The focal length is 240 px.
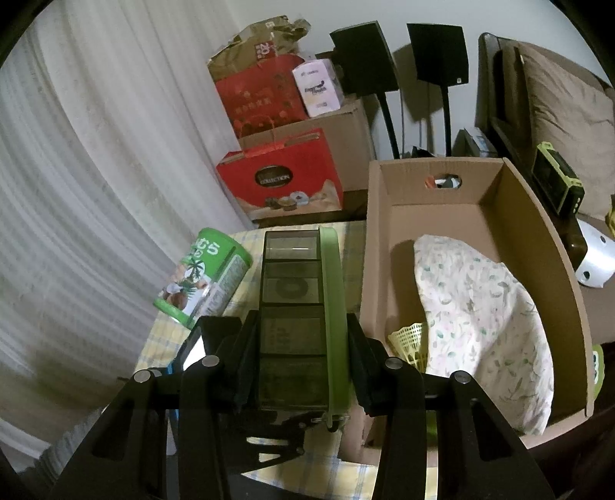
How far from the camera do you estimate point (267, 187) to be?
0.665 meters

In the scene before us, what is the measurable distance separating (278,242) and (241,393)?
0.080 m

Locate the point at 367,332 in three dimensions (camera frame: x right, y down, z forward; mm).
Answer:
(52, 60, 174)

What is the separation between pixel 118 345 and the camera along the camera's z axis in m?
0.464

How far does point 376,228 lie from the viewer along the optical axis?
239 millimetres

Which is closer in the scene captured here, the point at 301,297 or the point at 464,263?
the point at 301,297

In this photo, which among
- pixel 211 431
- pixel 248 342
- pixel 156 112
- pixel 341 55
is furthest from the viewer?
pixel 341 55

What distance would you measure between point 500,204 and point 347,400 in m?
0.380

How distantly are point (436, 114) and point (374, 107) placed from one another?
0.270m

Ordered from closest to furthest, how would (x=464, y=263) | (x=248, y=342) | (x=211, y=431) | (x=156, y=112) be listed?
(x=211, y=431) → (x=248, y=342) → (x=464, y=263) → (x=156, y=112)

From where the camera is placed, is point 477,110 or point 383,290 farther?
point 477,110

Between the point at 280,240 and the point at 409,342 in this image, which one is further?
the point at 409,342

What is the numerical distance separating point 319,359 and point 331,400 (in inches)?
0.75

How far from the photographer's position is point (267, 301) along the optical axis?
0.361 feet

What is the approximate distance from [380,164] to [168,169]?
44.5cm

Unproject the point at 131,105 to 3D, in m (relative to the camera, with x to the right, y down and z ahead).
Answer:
(-0.355, -0.312, 0.322)

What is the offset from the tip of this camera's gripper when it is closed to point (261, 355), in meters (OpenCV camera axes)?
(-0.019, 0.007, -0.033)

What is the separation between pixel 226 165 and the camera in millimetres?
624

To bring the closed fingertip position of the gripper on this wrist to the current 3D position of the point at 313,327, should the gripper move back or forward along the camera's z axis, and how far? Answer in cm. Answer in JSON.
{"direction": "back", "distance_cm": 2.8}

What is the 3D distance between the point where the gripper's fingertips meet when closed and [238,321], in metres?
0.057

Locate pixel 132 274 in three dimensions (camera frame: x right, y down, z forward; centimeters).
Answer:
(-42.6, 4.8, 48.4)

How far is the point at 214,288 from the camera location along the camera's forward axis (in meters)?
0.309

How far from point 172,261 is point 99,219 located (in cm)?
20.6

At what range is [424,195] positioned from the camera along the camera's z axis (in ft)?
1.109

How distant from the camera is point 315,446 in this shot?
0.191 metres

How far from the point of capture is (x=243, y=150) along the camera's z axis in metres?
0.637

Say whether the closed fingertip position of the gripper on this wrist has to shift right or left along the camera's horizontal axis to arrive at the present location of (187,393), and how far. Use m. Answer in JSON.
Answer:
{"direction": "left", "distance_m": 0.036}
